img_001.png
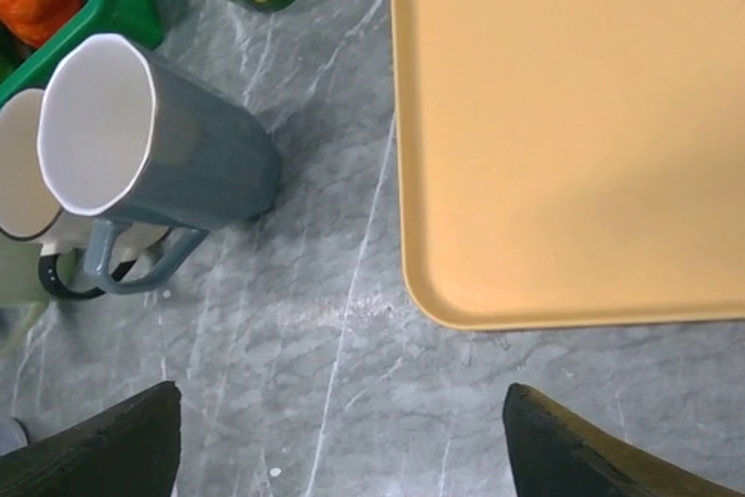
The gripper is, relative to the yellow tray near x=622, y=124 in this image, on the left.
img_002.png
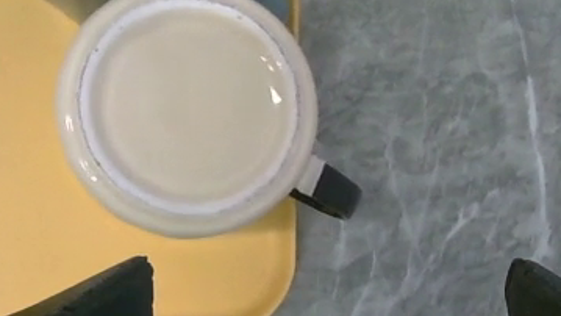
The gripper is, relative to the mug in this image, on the right.
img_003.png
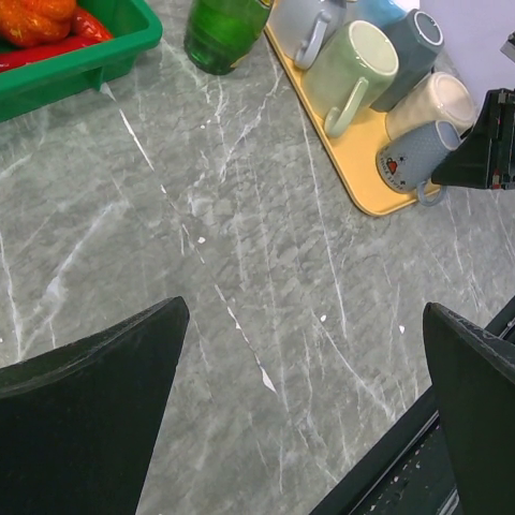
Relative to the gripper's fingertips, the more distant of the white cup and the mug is the white cup.
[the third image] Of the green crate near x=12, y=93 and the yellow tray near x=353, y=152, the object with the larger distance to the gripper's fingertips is the yellow tray.
